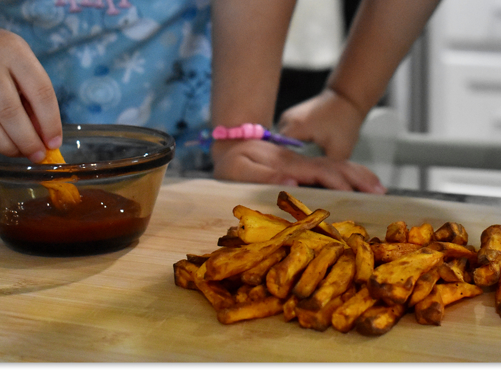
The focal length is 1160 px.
What's the distance between the clear glass bowl at (96, 178) and the sweet potato fry at (256, 250)? -> 0.113m
Give the depth of the clear glass bowl relative to the camera. -> 0.678m
Camera distance of the spot at (273, 47)? -> 0.938m
How much distance separates the camera from the glass bowl rim? -> 0.670m
Camera distance of the pile of sweet potato fries? -> 0.617m
How far does the sweet potato fry at (256, 250) lie from the point of view of this shot? -> 0.631m
